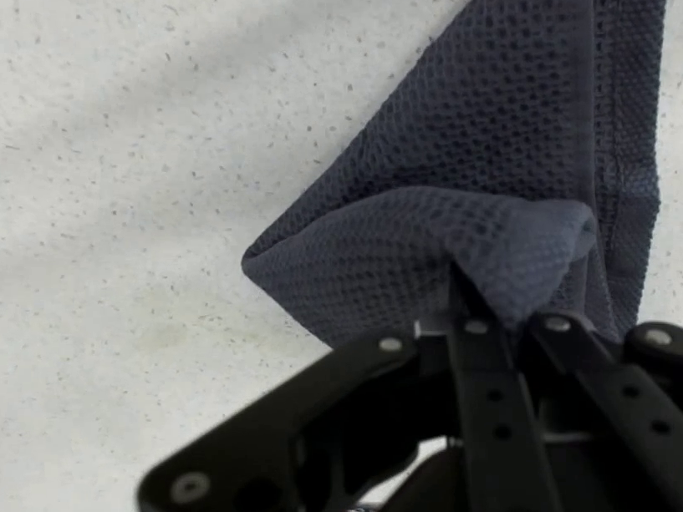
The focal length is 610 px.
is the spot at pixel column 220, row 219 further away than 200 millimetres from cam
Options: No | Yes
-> Yes
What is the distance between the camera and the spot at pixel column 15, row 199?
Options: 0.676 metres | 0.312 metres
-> 0.312 metres
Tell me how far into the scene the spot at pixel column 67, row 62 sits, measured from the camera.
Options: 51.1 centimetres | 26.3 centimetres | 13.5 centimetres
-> 26.3 centimetres
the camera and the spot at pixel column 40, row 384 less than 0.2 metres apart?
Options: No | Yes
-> No
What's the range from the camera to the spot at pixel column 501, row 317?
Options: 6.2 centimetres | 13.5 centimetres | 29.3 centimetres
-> 13.5 centimetres
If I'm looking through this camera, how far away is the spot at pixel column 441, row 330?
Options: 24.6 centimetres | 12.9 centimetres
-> 12.9 centimetres
